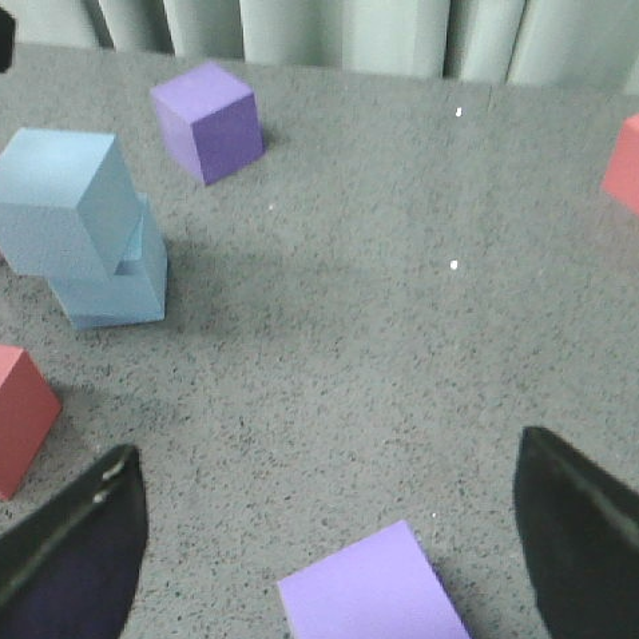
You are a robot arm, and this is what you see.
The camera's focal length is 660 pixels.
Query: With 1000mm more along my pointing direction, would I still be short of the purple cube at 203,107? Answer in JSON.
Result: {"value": false}
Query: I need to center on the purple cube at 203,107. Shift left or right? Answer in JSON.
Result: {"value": "left"}
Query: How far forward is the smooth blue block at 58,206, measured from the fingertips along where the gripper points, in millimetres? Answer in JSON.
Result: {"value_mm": 237}
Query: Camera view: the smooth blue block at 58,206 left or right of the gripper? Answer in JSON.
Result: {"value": "left"}
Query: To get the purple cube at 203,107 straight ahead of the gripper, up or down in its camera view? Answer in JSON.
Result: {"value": "up"}
